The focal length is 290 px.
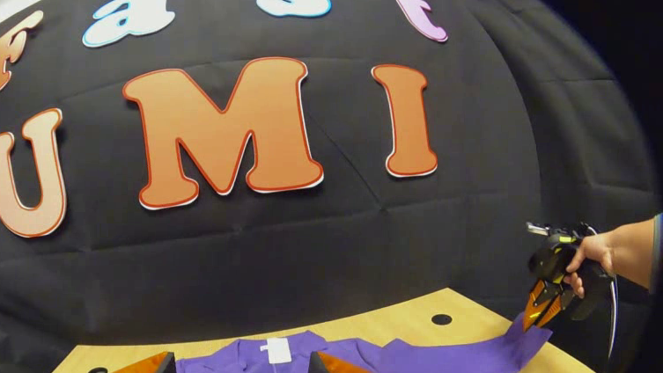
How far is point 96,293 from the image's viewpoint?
45.8 centimetres

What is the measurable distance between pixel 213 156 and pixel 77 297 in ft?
1.801

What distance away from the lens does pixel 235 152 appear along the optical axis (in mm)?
541

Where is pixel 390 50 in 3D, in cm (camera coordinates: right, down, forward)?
(18.7, -40.9, 66.1)

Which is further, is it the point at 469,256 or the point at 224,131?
the point at 469,256

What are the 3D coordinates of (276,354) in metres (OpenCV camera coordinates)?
(-0.103, 0.445, 0.543)

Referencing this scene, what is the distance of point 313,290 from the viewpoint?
66.3cm

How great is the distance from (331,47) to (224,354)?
2.903 ft

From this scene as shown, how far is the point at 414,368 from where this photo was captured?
0.458 meters

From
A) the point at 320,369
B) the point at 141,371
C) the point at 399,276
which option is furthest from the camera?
the point at 399,276

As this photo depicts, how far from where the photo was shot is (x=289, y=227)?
0.611m

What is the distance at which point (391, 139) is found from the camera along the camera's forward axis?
66.7cm

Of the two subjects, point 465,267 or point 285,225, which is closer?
point 285,225

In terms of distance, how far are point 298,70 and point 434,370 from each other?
0.756 metres

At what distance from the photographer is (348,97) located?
0.621 m

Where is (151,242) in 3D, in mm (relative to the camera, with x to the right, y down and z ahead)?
(-381, 128, 502)

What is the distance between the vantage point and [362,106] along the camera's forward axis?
0.634 meters

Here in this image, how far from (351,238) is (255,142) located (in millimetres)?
334

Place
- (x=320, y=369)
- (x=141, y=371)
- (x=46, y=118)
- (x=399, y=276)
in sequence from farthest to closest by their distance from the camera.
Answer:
(x=399, y=276)
(x=46, y=118)
(x=320, y=369)
(x=141, y=371)

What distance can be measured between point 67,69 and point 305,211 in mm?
702

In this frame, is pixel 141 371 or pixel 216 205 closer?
pixel 141 371

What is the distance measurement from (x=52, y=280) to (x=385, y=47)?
1.102 meters

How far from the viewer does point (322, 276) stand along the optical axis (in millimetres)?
664
